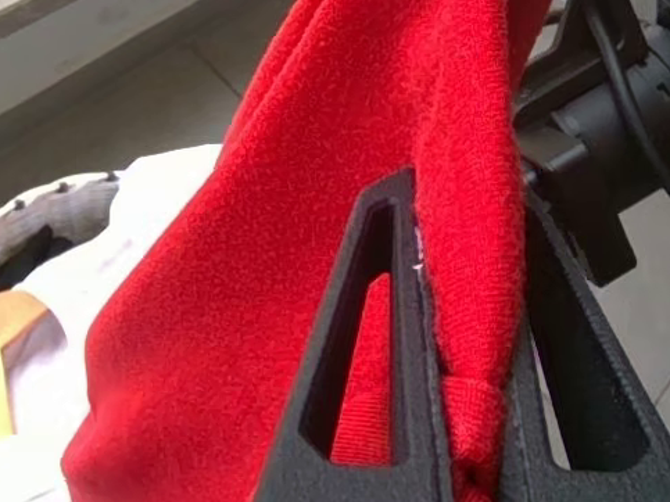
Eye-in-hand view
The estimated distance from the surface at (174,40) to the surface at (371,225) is 1.215 meters.
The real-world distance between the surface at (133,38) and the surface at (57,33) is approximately 0.160 meters.
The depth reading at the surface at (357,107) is 0.147 meters.
